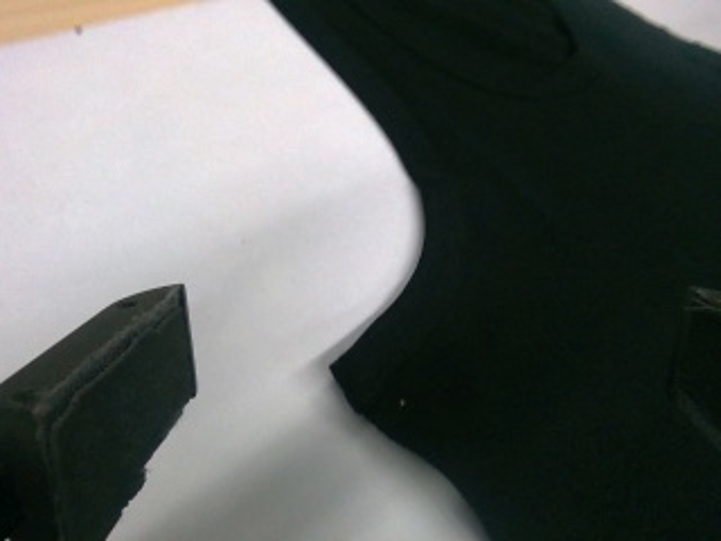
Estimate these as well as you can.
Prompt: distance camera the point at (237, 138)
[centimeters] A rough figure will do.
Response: Maybe 20 cm.

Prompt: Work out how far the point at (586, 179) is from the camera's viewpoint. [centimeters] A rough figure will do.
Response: It's 22 cm away.

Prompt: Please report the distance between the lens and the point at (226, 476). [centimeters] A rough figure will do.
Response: The depth is 14 cm.

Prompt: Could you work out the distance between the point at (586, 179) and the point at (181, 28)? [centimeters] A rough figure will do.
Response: 20 cm or so.

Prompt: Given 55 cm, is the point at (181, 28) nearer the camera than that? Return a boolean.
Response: True

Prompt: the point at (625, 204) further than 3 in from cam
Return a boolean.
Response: True

